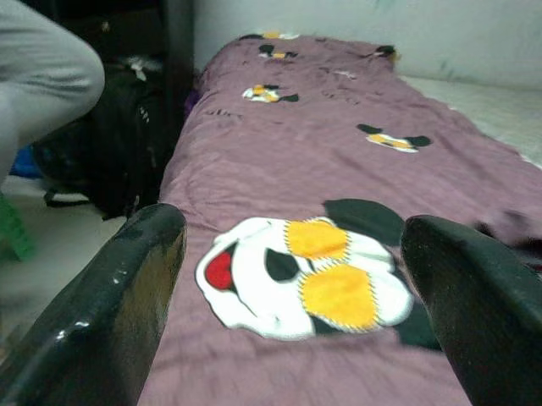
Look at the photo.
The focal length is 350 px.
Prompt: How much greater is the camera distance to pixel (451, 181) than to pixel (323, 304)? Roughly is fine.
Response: 241 mm

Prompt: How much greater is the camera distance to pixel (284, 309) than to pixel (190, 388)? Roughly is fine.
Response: 73 mm

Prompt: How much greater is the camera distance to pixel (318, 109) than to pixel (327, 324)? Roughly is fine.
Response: 512 mm

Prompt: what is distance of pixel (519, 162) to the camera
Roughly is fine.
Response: 633 mm

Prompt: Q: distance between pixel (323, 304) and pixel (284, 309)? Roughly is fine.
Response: 34 mm

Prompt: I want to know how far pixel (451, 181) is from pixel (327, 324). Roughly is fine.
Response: 374 mm

